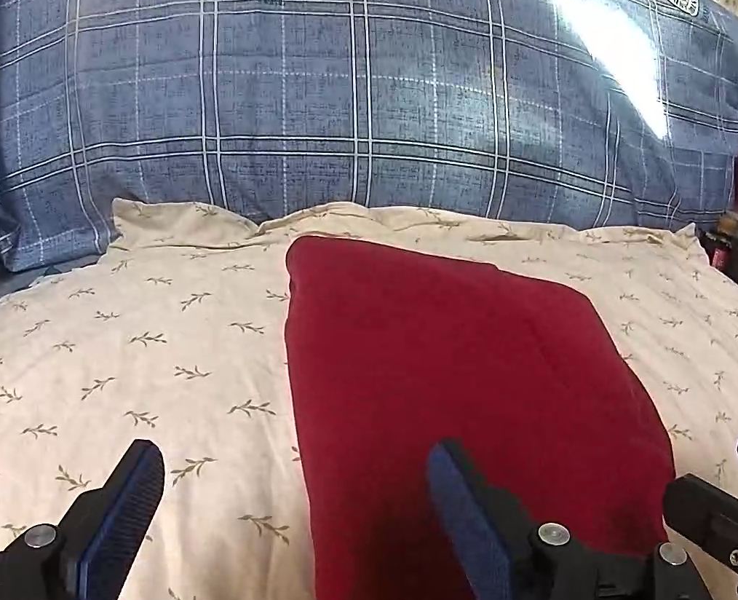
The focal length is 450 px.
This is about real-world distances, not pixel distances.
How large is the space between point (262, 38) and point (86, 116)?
19.9 cm

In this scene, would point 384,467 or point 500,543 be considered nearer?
point 500,543

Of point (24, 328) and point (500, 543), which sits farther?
point (24, 328)

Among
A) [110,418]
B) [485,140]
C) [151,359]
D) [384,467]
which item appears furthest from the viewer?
[485,140]

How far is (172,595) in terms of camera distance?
15.7 centimetres

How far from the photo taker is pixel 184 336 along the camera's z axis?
29.8 cm

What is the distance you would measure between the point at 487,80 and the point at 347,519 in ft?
1.482

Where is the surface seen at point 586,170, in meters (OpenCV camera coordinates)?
(0.263, -0.153, 0.473)

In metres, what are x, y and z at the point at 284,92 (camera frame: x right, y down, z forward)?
(-0.077, -0.209, 0.410)

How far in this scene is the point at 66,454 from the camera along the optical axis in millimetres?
202

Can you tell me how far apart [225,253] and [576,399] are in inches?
12.22

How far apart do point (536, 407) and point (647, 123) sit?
0.475 meters

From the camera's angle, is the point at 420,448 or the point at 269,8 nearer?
the point at 420,448

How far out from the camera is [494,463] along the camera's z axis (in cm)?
17.6

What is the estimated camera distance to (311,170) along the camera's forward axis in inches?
17.18

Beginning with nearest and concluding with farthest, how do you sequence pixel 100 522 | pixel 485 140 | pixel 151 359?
1. pixel 100 522
2. pixel 151 359
3. pixel 485 140

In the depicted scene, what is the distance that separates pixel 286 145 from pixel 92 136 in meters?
0.205

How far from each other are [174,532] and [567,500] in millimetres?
182

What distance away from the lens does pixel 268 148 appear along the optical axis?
1.378 feet

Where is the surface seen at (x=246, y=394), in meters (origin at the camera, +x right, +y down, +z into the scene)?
(-0.074, 0.058, 0.262)

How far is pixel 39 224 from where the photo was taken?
1.299ft

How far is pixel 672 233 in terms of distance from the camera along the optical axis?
529 millimetres

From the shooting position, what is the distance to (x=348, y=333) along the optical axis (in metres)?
0.235
